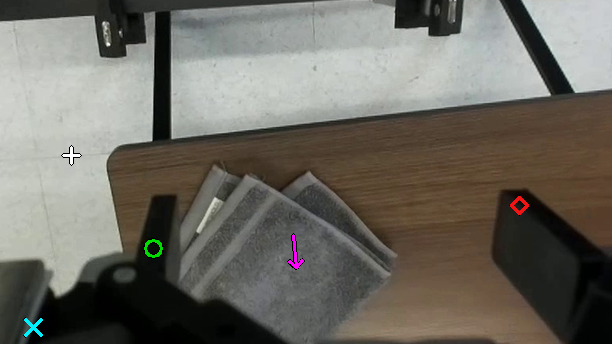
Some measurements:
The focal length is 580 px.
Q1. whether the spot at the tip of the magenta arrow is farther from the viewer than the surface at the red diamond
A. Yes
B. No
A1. A

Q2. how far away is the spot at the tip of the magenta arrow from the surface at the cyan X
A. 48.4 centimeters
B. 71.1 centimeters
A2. A

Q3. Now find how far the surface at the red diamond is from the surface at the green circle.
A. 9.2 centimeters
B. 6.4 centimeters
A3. A

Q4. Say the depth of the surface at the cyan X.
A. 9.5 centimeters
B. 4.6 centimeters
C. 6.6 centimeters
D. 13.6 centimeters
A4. A

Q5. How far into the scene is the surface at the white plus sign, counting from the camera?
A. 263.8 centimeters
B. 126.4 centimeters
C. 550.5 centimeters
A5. B

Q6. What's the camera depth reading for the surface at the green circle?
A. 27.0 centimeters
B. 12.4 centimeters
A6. B

